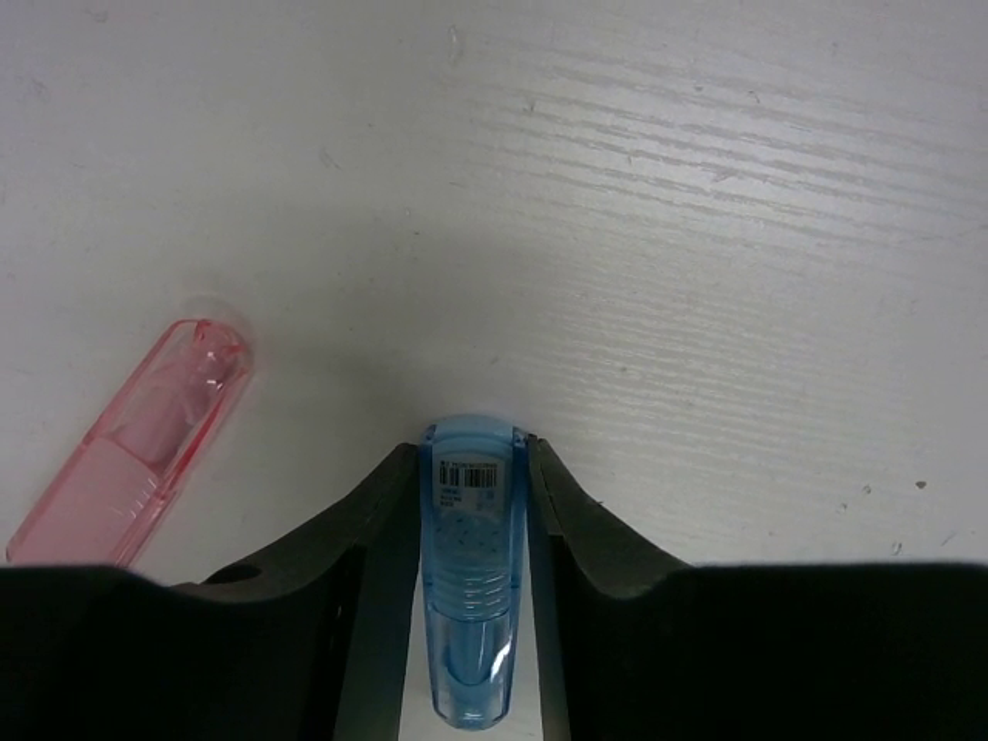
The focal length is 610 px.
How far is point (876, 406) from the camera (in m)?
0.147
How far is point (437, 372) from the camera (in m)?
0.149
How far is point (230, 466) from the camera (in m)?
0.156
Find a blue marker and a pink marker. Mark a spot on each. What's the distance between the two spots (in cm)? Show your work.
Blue marker: at (474, 456), depth ≈ 13.9 cm
Pink marker: at (111, 493), depth ≈ 15.2 cm
Difference in the image plane ≈ 9.3 cm
Depth difference = 15.2 − 13.9 = 1.3 cm
Total distance = √(difference in the image plane² + depth difference²) = √(9.3² + 1.3²) = 9.4 cm
